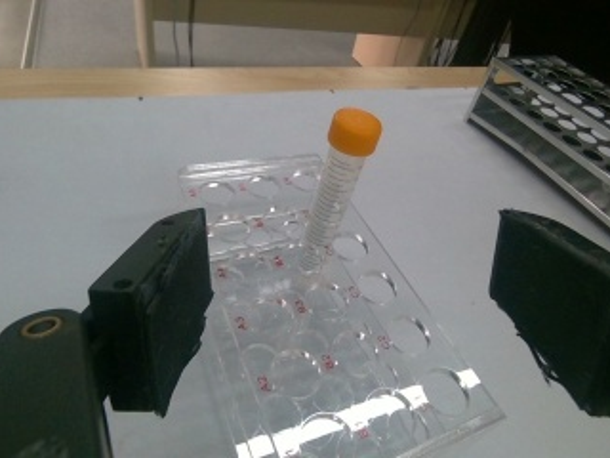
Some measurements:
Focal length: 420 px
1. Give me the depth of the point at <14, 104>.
33.5 cm.
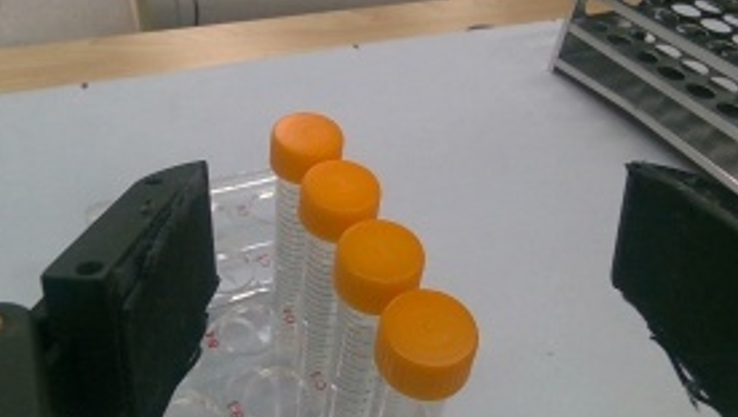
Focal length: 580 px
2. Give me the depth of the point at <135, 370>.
7.0 cm.
